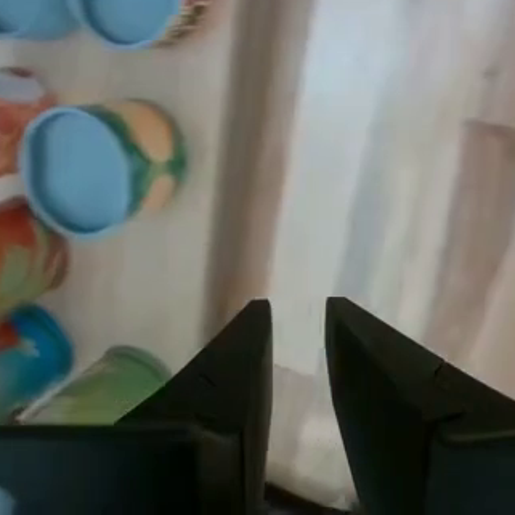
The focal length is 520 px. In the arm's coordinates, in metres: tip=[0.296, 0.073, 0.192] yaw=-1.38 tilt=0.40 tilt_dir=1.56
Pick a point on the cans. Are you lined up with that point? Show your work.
Cans: pixel (76, 170)
Going straight down, the gripper lands at: (407, 176)
Offset right in the picture ≈ -0.148 m
Offset up in the picture ≈ 0.009 m
Picture right, in the arm's axes = (cos(yaw), sin(yaw)) = (cos(-1.38), sin(-1.38)) = (0.190, -0.982)
Picture up, in the arm's axes = (-sin(yaw), cos(yaw)) = (0.982, 0.190)
Move = offset right × picture right + offset up × picture up = -0.148 × (0.190, -0.982) + 0.009 × (0.982, 0.190) = (-0.019, 0.147) m
Goal = tip + move = (0.296, 0.073) + (-0.019, 0.147) = (0.277, 0.220) m
Length of the move = √((-0.019)² + 0.147²) = 0.148 m
Lined up (within 0.02 m)? 0.148 ≥ 0.02, so no
